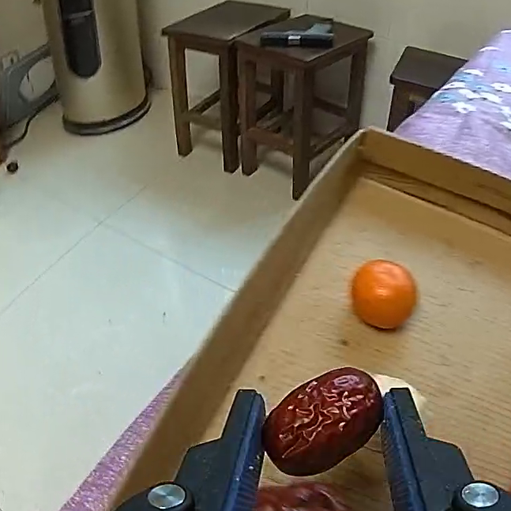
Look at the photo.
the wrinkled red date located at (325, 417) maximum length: 3 centimeters.
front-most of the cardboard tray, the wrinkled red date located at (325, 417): The wrinkled red date.
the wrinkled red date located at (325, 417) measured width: 2 centimeters.
